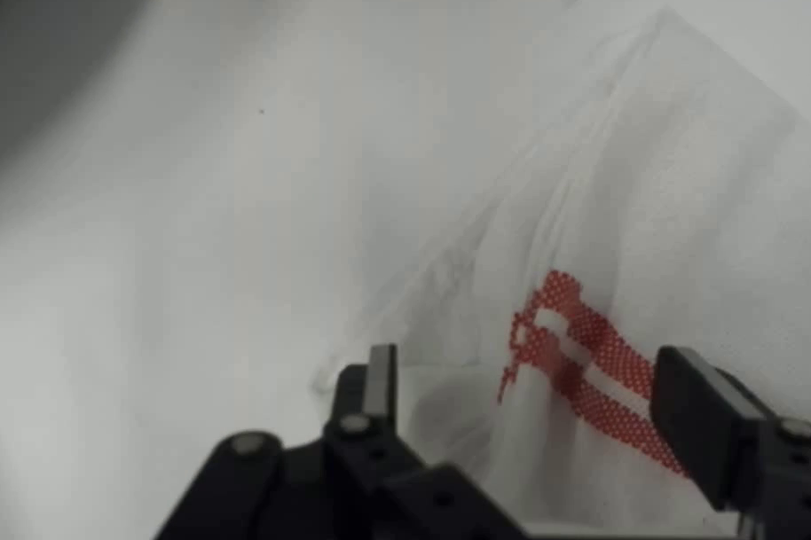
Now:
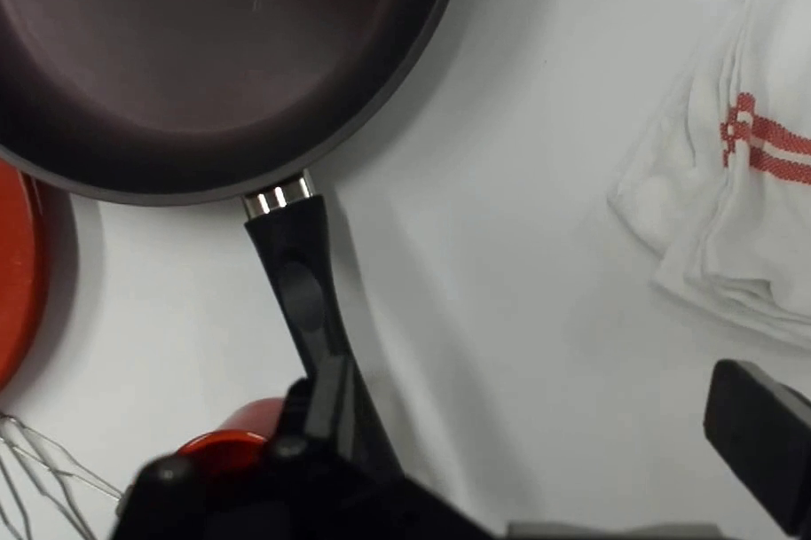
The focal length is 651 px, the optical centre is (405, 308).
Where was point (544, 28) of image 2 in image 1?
[261, 60]
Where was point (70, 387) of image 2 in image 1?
out of view
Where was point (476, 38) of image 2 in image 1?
[140, 45]
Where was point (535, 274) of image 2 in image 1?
[174, 477]
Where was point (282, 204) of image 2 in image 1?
out of view
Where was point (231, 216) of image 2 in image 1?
out of view
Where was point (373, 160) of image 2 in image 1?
out of view
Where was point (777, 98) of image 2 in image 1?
[630, 289]
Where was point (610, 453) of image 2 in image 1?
out of view
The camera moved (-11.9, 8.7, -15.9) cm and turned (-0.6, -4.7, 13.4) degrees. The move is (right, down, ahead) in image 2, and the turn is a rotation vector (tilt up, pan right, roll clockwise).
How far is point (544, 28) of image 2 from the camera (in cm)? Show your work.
Match in image 1: (261, 60)
Lens distortion: small
Without the rotation = (261, 60) rotated by (0.6, 4.7, -13.4) degrees = (262, 90)
Disparity in x = 262 − 544 = -282 px
Pixels from centre = 262 − 405 = -143 px
Depth = (focal length × move right − pixels from centre × move ahead) / disparity = (651 × (-11.9) − (-143) × (-15.9)) / (-282) = (-7746.9 − 2273.7) / (-282) = -10020.6 / (-282) = 35.5 cm
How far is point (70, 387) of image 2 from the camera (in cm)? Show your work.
Match in image 1: out of view, so can't triangulate
Depth ≈ 40.8 cm
